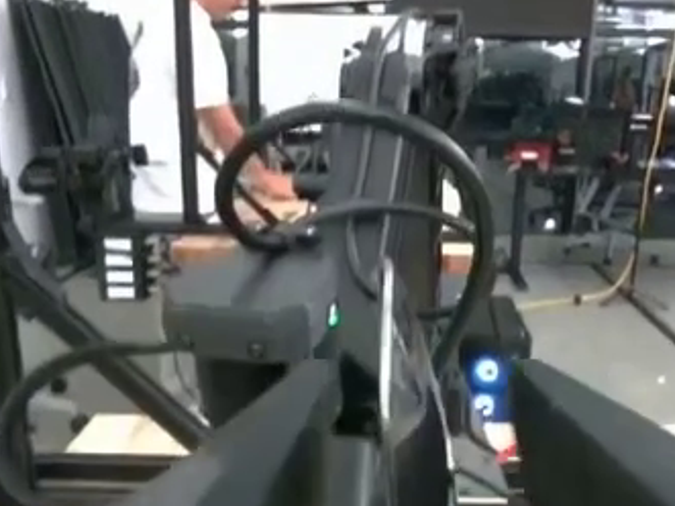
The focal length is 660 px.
the surface at x=64, y=9 or the surface at x=21, y=337 nearer to camera Answer: the surface at x=21, y=337
From this vantage point, how far off is the surface at x=131, y=372? Answer: roughly 0.57 meters
Looking at this photo, is the surface at x=196, y=205 or the surface at x=643, y=309 farther from where the picture was taken? Answer: the surface at x=643, y=309
The surface at x=590, y=54 to the surface at x=643, y=309, how far? Answer: roughly 1.80 meters
Please compute the straight-line distance between the surface at x=64, y=9 and the surface at x=504, y=149. Answer: roughly 2.75 meters
Distance, the surface at x=131, y=372 to the surface at x=196, y=205? Answer: roughly 1.24 meters
How far away from the viewer does the surface at x=504, y=149 sit? Answer: roughly 4.42 meters
